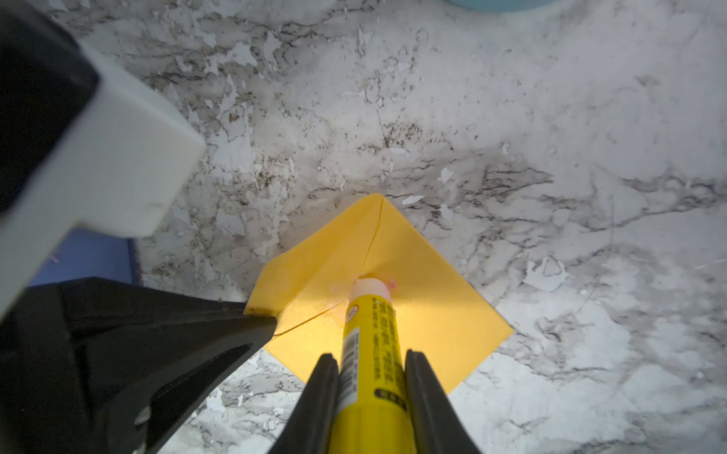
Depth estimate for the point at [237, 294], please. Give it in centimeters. Roughly 15 centimeters
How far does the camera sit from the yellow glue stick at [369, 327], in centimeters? Roughly 9 centimeters
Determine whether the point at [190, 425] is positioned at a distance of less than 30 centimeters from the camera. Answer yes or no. Yes
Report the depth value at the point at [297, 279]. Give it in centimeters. Roughly 13 centimeters
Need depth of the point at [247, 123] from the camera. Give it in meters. Roughly 0.14 meters
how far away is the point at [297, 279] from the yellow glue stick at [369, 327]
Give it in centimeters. Roughly 6 centimeters
